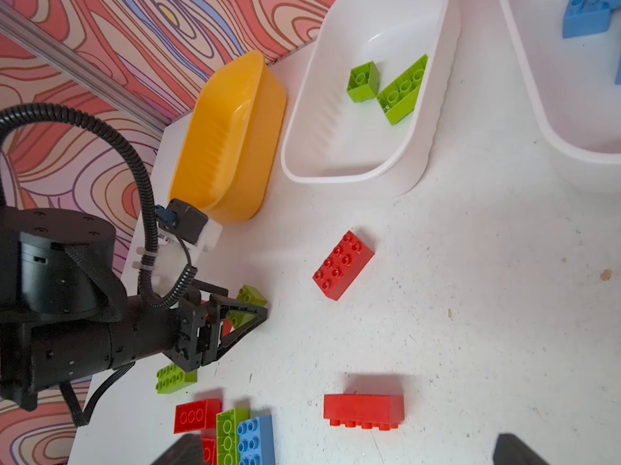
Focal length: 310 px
Q: From the camera's viewpoint, would 'go right of the studs-up blue brick @ x=254, y=430' be a good hint for finding the red lego @ x=351, y=255? Format: JSON
A: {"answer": "yes"}
Q: If the lime green lego @ x=229, y=418 stays put and the red lego @ x=351, y=255 is nudged sideways toward it, is the red lego @ x=351, y=255 nudged left or right? Format: JSON
A: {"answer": "left"}
Q: If a wipe transition reveals the image starting from the right edge, is the gripper revealed before or after the lime green lego @ x=229, y=418? Format: JSON
A: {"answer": "before"}
